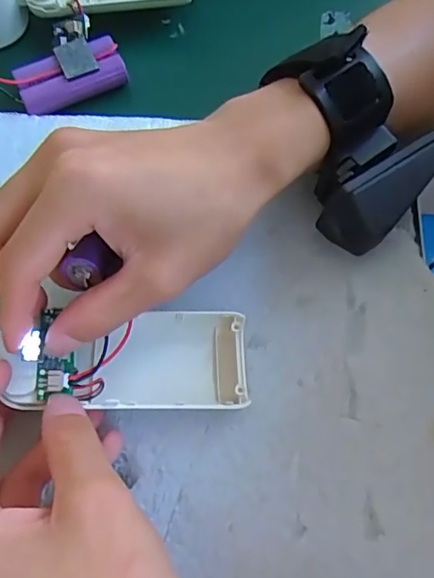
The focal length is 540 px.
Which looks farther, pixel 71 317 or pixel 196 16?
pixel 196 16

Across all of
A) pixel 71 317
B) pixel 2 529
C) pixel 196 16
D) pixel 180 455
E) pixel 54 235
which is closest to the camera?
pixel 2 529

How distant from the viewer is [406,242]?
10.71 inches

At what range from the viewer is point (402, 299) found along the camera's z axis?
0.26m

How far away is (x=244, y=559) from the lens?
216 millimetres

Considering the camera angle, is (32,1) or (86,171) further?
(32,1)

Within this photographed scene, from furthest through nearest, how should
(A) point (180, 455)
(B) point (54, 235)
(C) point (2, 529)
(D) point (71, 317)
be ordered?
1. (A) point (180, 455)
2. (D) point (71, 317)
3. (B) point (54, 235)
4. (C) point (2, 529)

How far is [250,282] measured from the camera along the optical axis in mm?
264

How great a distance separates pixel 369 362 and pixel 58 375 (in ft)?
0.44

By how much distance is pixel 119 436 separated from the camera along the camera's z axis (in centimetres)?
23.1

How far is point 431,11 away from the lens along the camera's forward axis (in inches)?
11.24

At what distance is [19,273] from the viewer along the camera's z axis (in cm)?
18.8

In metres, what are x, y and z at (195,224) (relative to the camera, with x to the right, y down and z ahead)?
(-0.008, -0.024, 0.199)

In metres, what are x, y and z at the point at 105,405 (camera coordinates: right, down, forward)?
(-0.046, 0.048, 0.221)

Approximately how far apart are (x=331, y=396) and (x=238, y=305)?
59 millimetres

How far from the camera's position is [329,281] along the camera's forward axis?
0.26m

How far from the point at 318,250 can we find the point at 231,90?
21.5 centimetres

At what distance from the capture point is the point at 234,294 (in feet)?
0.86

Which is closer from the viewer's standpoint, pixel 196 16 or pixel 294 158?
pixel 294 158

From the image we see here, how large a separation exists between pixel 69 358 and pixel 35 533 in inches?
3.01

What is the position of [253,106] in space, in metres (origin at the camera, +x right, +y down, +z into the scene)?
(0.016, -0.079, 0.229)

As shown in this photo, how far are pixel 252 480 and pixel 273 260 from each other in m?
0.10

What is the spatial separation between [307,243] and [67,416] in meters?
0.14
